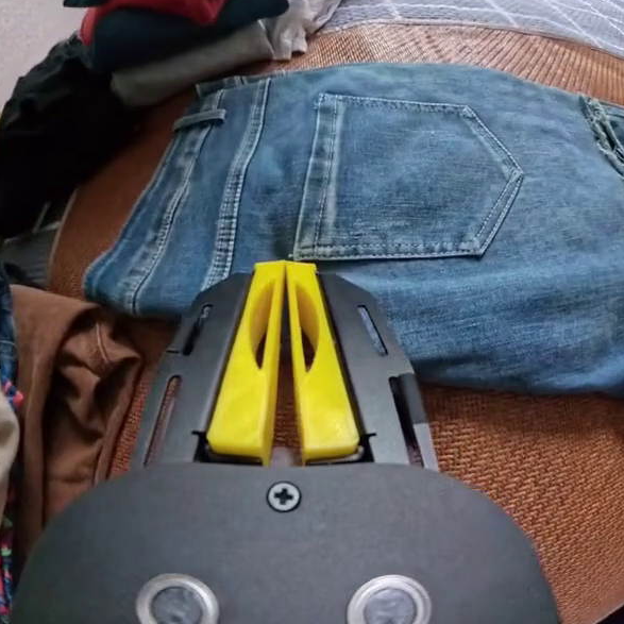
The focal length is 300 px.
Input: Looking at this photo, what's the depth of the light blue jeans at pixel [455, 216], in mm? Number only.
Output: 212
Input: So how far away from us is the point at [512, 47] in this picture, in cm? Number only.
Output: 29
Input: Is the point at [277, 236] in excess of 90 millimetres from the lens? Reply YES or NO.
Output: YES
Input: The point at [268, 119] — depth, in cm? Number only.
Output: 26
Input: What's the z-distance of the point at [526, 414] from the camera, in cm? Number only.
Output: 17
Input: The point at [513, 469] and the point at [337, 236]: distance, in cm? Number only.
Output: 21
